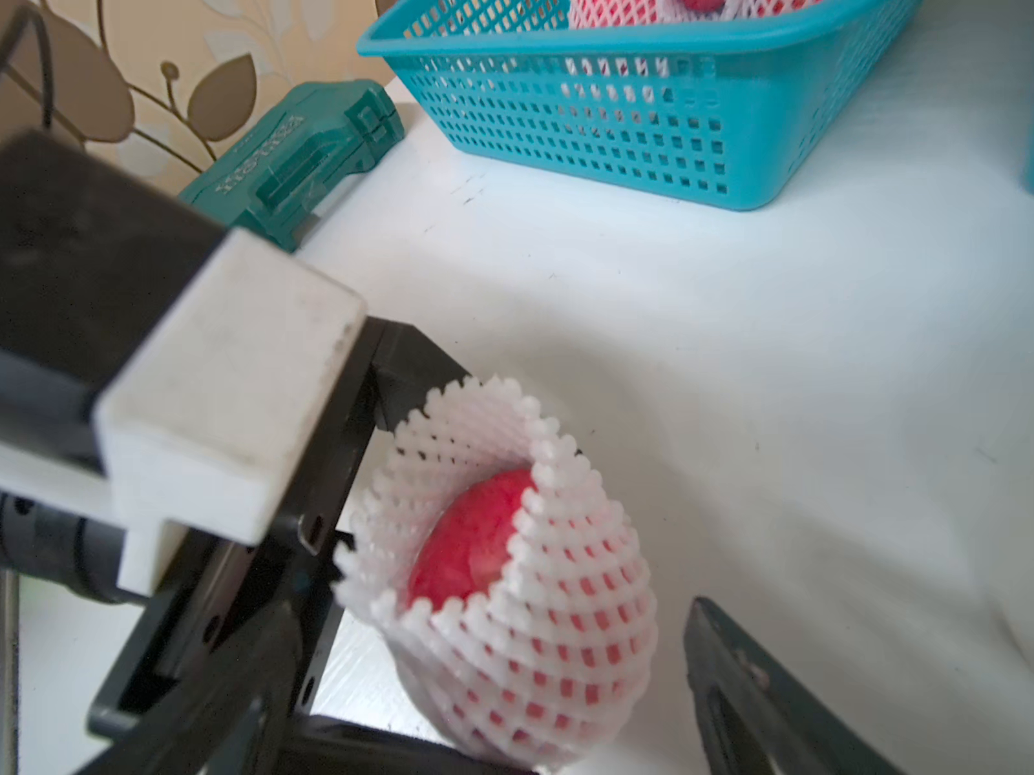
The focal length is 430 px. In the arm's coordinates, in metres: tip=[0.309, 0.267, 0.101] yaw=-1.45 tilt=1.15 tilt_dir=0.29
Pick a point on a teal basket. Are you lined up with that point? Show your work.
Teal basket: pixel (693, 111)
Spot straight below the gripper: (483, 628)
Error right in the image ≈ 0.098 m
Error up in the image ≈ 0.200 m
Image right, in the arm's axes = (cos(yaw), sin(yaw)) = (cos(-1.45), sin(-1.45)) = (0.121, -0.993)
Image up, in the arm's axes = (-sin(yaw), cos(yaw)) = (0.993, 0.121)
Move = error right * image right + error up * image up = 0.098 * (0.121, -0.993) + 0.200 * (0.993, 0.121) = (0.210, -0.073) m
Goal = tip + move = (0.309, 0.267) + (0.210, -0.073) = (0.519, 0.194) m
Distance to move = sqrt(0.210^2 + (-0.073)^2) = 0.222 m
Lined up (within 0.02 m)? 0.222 >= 0.02, so no
